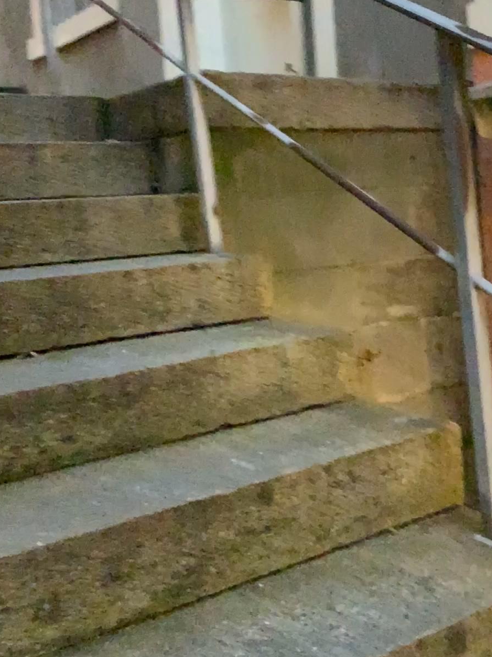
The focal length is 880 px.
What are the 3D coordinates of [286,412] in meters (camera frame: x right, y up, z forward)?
(0.09, -0.18, 1.94)

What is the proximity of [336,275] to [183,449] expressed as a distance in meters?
1.22

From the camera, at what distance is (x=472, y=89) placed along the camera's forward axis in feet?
8.91

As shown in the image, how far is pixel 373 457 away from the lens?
167 centimetres

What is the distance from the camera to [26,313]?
191 centimetres

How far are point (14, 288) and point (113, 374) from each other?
353 millimetres

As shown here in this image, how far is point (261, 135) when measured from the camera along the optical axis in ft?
8.23

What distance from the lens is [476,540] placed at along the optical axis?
1.61 meters

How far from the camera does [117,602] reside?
4.49ft

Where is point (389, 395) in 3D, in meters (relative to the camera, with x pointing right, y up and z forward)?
(0.47, -0.22, 2.87)

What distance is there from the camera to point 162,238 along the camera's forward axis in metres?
2.42

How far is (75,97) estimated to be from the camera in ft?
9.45

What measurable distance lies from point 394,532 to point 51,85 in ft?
6.44

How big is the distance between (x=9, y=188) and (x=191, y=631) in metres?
1.40

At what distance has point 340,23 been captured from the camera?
11.1ft

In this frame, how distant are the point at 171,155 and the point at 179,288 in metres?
0.61

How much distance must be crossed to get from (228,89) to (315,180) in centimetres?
38

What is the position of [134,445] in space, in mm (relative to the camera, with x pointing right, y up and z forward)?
(-214, -222, 1717)
